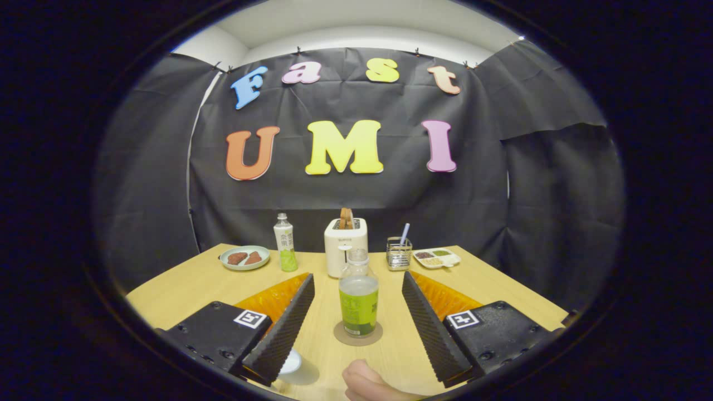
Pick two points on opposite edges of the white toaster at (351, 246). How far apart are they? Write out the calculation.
Physical size ~ 12.2 cm
Edges: (324, 248), (368, 246)
Apparent size = sqrt((368 - 324)**2 + (248 - 246)**2) = 44 px
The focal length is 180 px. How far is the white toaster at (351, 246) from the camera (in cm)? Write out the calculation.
Depth = focal length * physical size / apparent size = 180 * 12.2 / 44 = 49.9 cm
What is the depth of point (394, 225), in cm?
79.6
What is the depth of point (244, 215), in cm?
74.0
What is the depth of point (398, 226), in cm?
79.7
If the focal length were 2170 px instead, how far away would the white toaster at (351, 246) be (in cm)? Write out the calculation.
Depth = focal length * physical size / apparent size = 2170 * 12.2 / 44 = 601.7 cm
